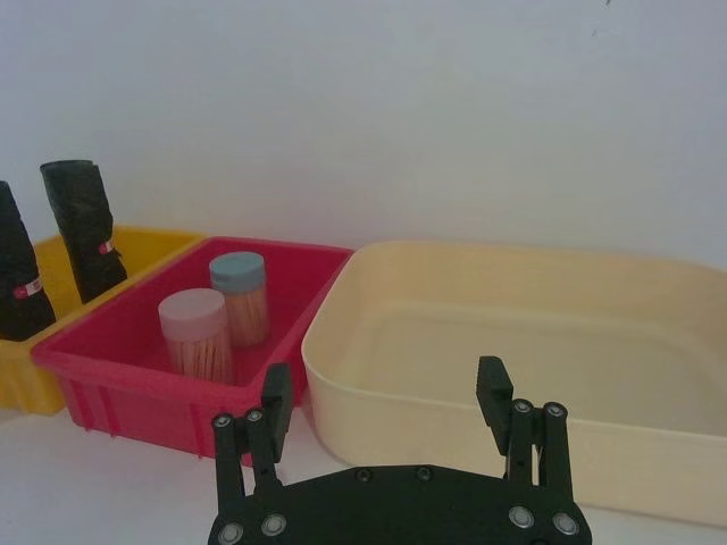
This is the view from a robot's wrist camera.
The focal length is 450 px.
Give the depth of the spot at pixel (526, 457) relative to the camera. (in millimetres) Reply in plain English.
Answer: 131 millimeters.
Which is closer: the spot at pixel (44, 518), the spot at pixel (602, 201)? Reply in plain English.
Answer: The nearer one is the spot at pixel (44, 518).
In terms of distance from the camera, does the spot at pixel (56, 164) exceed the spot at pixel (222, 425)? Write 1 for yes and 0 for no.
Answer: 1
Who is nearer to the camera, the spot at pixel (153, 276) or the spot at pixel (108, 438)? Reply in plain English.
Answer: I'd say the spot at pixel (108, 438).
